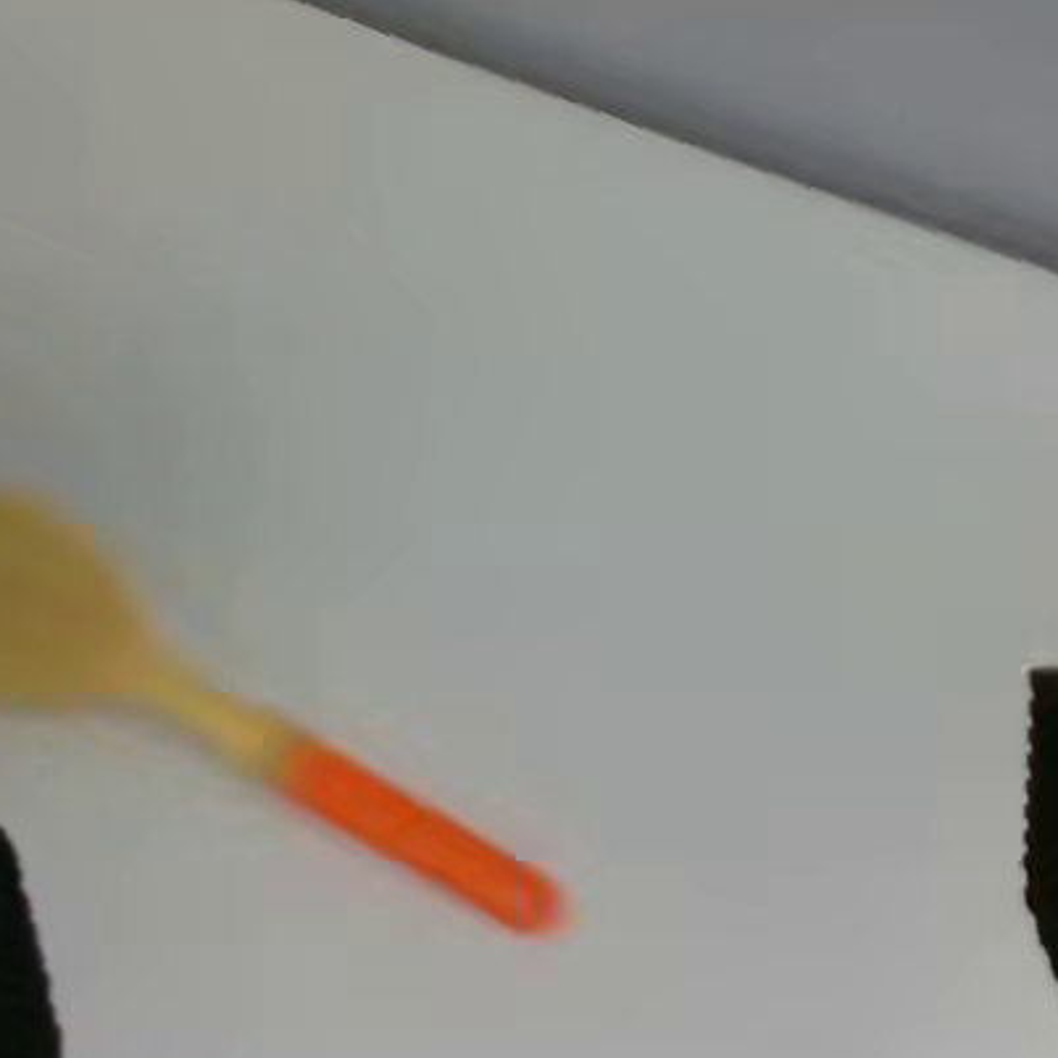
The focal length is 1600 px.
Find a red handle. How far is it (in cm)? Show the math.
Pixel: (322, 777)
Edge pixels: (284, 757), (556, 919)
Apparent size = sqrt((556 - 284)^2 + (919 - 757)^2) = 317 px
Actual size: about 7.7 cm
Distance = focal length * actual size / apparent size = 1600 * 7.7 / 317 = 38.9 cm
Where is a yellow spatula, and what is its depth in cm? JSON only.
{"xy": [6, 611], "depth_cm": 38.4}
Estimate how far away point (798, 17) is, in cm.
44.2
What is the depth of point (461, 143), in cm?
47.5
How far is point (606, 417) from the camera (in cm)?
45.3
